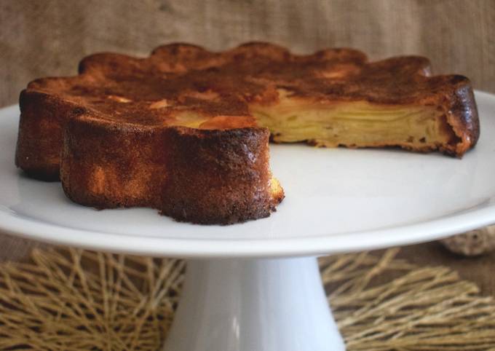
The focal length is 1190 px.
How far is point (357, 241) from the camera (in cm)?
47.9
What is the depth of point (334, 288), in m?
0.761
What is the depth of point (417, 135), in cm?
61.8
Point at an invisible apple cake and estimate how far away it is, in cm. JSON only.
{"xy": [226, 123], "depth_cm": 56.3}
